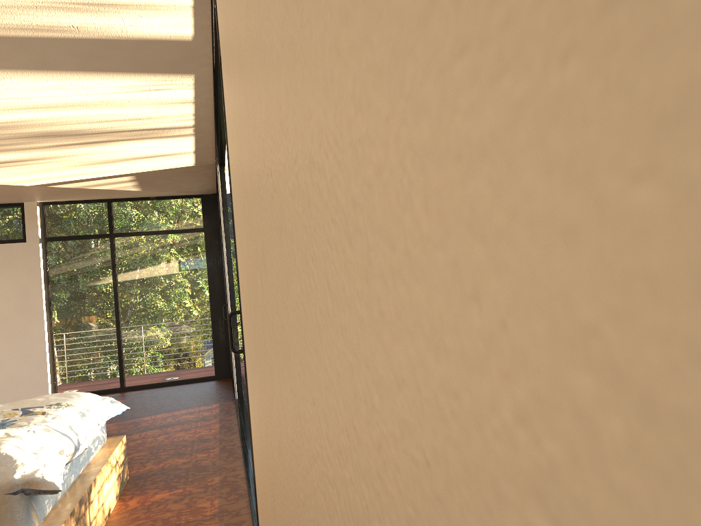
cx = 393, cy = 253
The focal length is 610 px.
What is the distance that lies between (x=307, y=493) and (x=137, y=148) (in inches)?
207

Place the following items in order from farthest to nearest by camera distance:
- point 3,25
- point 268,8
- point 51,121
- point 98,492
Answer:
point 51,121
point 98,492
point 3,25
point 268,8

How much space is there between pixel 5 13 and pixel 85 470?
7.03ft

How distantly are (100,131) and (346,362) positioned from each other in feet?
15.7

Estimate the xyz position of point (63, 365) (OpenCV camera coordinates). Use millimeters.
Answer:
(-4110, 1389, 7544)

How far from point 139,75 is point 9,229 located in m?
5.11

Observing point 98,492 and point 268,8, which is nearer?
point 268,8

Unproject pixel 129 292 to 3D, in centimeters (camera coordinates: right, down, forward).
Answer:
(-341, 49, 781)

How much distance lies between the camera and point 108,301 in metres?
7.74

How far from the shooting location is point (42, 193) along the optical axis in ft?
20.9

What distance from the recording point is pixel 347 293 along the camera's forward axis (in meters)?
0.23

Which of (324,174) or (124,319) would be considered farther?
(124,319)

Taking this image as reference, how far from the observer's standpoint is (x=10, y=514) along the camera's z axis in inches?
82.7

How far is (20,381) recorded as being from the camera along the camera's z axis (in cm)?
731

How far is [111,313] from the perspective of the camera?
25.4ft

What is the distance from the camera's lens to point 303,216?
13.0 inches

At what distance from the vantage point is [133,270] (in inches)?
309

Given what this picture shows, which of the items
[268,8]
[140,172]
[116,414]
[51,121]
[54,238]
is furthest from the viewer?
[54,238]

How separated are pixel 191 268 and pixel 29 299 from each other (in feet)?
6.30

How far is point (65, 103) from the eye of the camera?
3742 mm

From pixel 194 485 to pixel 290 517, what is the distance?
3299mm

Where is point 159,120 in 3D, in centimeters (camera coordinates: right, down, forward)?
(-174, -100, 453)

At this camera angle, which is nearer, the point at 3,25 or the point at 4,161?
the point at 3,25
